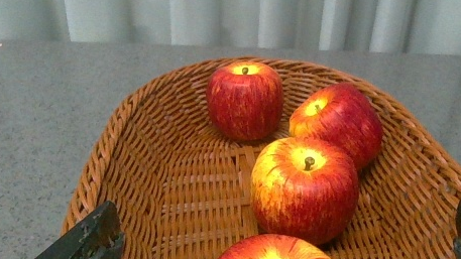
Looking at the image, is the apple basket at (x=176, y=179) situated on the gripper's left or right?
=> left
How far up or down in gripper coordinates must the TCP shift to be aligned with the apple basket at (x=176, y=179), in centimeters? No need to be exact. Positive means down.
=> 14
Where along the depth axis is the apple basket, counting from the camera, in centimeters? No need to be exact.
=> 33
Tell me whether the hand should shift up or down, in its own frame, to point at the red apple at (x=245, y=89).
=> down
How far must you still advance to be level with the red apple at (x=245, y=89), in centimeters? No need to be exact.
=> 23
